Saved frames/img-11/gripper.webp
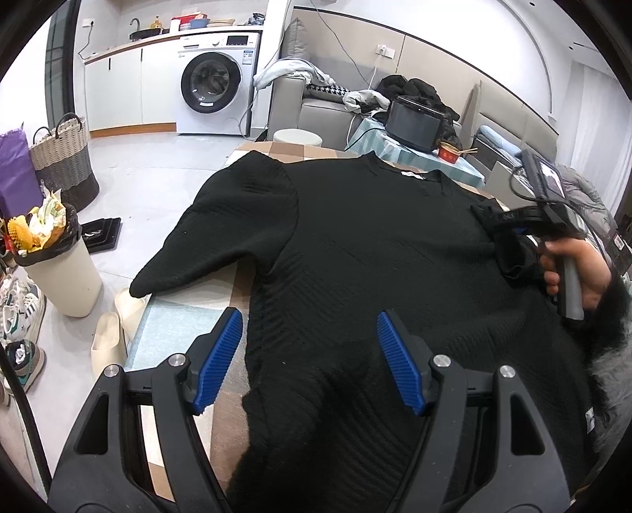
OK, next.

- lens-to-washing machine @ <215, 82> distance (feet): 5.2
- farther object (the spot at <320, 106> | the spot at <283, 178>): spot at <320, 106>
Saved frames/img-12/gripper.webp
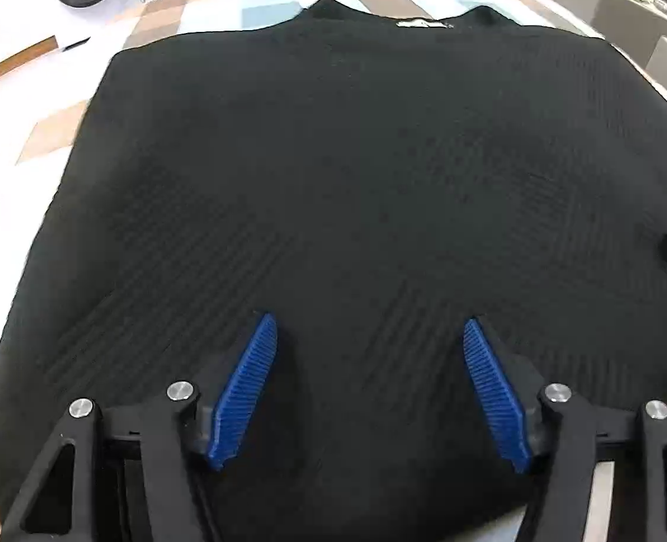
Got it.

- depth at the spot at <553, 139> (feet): 0.6
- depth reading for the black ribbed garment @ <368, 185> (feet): 0.6
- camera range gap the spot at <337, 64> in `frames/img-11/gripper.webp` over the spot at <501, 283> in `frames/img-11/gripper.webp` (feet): 5.3
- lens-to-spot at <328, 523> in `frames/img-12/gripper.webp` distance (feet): 0.3
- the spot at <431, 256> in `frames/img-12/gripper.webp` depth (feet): 0.5
